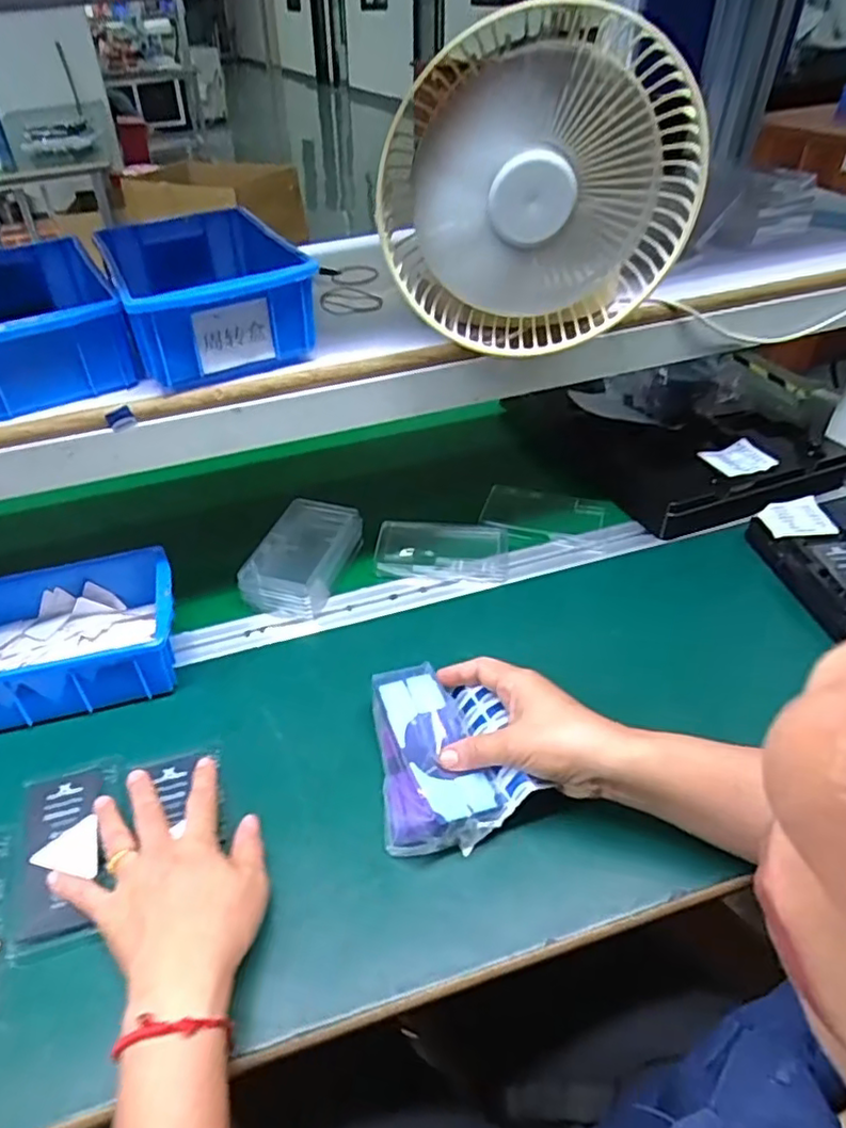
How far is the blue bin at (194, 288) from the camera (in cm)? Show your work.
Opposite edges: (124, 311), (320, 267)
Actual size ≈ 15.9 cm
Apparent size = √((320 − 124)² + (311 − 267)²) = 201 px
Focal length ≈ 670 px
Depth = focal length × actual size / apparent size = 670 × 15.9 / 201 = 53.0 cm
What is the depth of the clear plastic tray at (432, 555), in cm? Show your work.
Opposite edges: (375, 547), (506, 554)
Actual size ≈ 13.3 cm
Apparent size = √((506 − 375)² + (554 − 547)²) = 131 px
Depth = focal length × actual size / apparent size = 670 × 13.3 / 131 = 68.0 cm
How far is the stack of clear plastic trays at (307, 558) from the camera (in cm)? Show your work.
Opposite edges: (334, 504), (267, 614)
Actual size ≈ 12.6 cm
Apparent size = √((334 − 267)² + (614 − 504)²) = 129 px
Depth = focal length × actual size / apparent size = 670 × 12.6 / 129 = 65.4 cm
